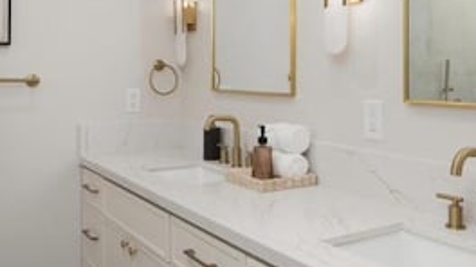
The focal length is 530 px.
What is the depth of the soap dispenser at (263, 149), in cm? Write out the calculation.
Opposite edges: (260, 124), (264, 180)
Physical span ≈ 19.9 cm
Span in pixels = √((264 - 260)² + (180 - 124)²) = 56 px
Distance from the camera = focal length × physical span / span in pixels = 530 × 19.9 / 56 = 188.3 cm
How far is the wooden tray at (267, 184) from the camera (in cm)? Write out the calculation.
Opposite edges: (224, 175), (317, 183)
Physical span ≈ 33.3 cm
Span in pixels = √((317 - 224)² + (183 - 175)²) = 93 px
Distance from the camera = focal length × physical span / span in pixels = 530 × 33.3 / 93 = 189.8 cm
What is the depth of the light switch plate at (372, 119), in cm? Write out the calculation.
Opposite edges: (373, 99), (373, 138)
Physical span ≈ 12.8 cm
Span in pixels = 138 - 99 = 39 px
Distance from the camera = focal length × physical span / span in pixels = 530 × 12.8 / 39 = 173.9 cm
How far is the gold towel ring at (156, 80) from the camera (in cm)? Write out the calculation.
Opposite edges: (162, 59), (162, 96)
Physical span ≈ 19.8 cm
Span in pixels = 96 - 59 = 37 px
Distance from the camera = focal length × physical span / span in pixels = 530 × 19.8 / 37 = 283.6 cm
